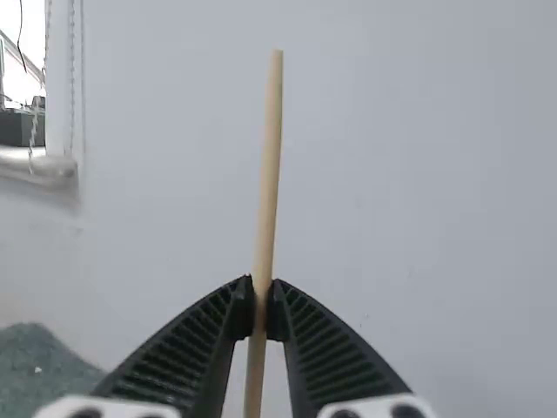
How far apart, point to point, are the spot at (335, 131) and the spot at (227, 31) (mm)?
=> approx 130 mm
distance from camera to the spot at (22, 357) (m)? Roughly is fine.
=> 0.51 m from the camera.
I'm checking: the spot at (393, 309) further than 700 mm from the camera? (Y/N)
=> N
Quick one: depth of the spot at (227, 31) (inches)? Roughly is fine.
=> The depth is 13 in.
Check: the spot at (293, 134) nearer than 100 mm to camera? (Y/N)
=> N
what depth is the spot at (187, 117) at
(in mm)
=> 375 mm from the camera.
